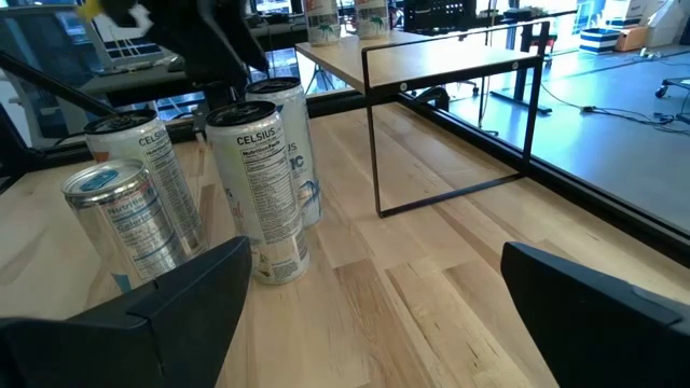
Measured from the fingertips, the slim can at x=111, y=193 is 207 mm away.
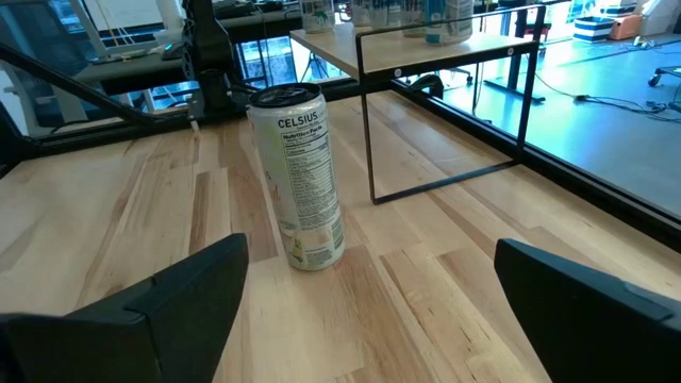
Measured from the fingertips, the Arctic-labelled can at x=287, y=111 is 154 mm away.
